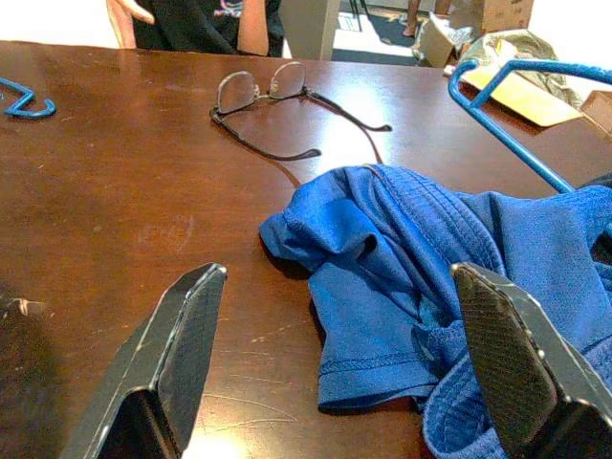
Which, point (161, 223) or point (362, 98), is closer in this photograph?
point (161, 223)

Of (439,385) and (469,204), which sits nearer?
(439,385)

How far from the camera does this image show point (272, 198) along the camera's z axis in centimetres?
33.7

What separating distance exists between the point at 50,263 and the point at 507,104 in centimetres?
53.1

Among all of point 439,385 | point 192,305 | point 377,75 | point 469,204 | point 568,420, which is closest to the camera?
point 568,420

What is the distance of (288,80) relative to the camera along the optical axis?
0.468 m

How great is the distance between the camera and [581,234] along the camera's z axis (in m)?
0.182

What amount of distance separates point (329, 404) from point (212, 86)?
1.352 feet

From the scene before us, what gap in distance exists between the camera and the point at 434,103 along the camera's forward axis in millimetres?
516

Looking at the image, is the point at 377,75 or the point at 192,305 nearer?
the point at 192,305

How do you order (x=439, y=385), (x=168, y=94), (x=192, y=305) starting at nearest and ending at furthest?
1. (x=192, y=305)
2. (x=439, y=385)
3. (x=168, y=94)

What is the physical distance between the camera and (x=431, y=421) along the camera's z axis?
0.190 m

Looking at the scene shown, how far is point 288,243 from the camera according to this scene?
0.850ft

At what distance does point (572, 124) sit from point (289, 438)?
0.529m

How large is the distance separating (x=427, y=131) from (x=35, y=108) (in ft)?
1.396

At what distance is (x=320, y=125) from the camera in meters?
0.440

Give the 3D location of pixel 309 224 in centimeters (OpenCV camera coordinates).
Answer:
(0.3, -0.4, 25.3)

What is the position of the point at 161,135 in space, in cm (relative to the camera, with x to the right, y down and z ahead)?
(-14.4, -9.6, 39.4)

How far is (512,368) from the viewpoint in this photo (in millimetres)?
78

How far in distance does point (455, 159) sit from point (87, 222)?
35.4 centimetres

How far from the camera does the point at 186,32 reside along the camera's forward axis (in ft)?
2.725

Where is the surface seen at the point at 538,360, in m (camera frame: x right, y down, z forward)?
(0.042, 0.023, 0.070)

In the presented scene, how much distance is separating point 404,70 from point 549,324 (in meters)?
0.588
